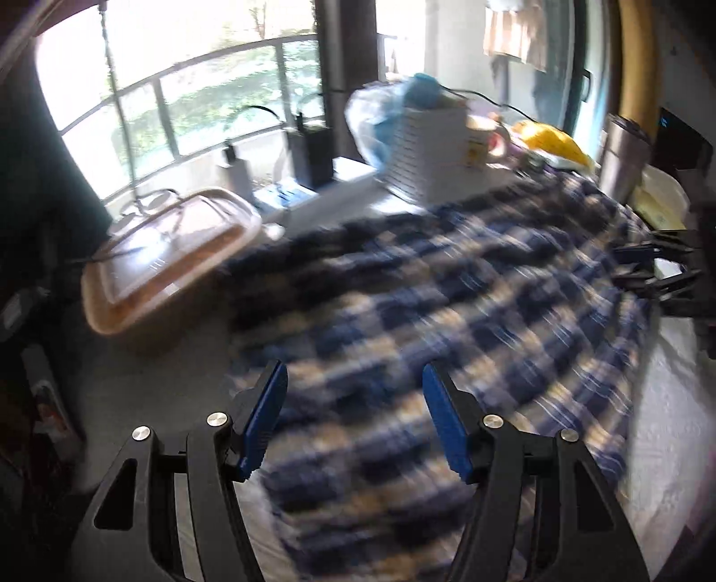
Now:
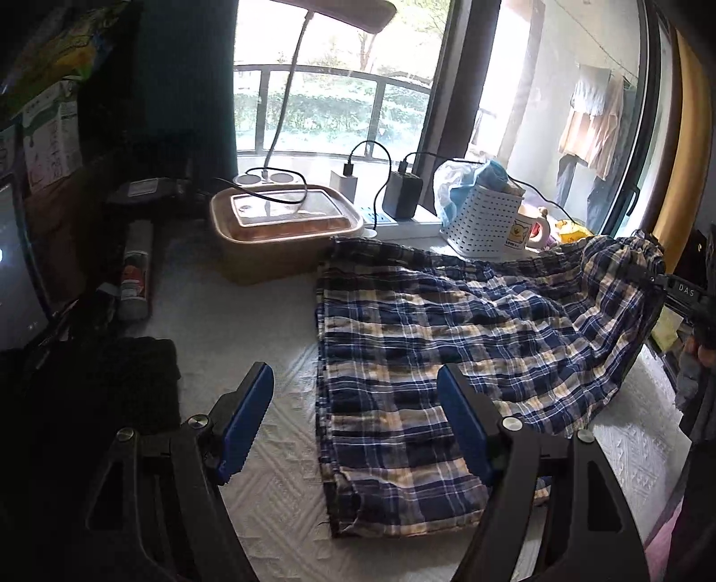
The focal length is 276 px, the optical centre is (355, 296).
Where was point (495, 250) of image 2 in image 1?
[455, 184]
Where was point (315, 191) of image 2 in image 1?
[192, 204]
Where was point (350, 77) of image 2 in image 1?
[244, 51]
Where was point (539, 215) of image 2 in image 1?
[494, 124]
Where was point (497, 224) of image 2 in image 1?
[446, 151]
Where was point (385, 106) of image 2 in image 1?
[293, 66]
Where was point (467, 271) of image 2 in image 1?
[425, 227]
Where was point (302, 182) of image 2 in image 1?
[176, 199]
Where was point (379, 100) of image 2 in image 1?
[280, 63]
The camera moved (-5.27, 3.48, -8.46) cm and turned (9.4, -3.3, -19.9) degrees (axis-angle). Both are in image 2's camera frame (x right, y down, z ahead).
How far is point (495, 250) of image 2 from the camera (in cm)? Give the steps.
In image 1: (455, 184)
Lens distortion: too large to triangulate
Depth ≈ 40.5 cm
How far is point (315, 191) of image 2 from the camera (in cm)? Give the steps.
In image 1: (192, 204)
Lens distortion: too large to triangulate
Depth ≈ 31.8 cm
